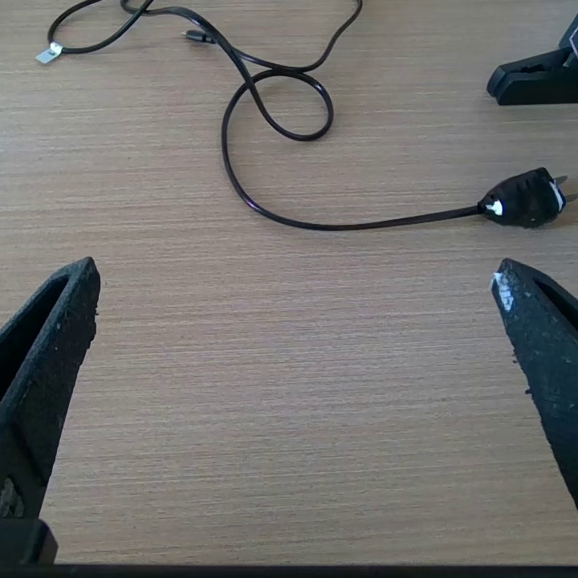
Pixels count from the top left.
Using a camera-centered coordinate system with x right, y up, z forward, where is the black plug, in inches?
5.8, 1.9, 11.1
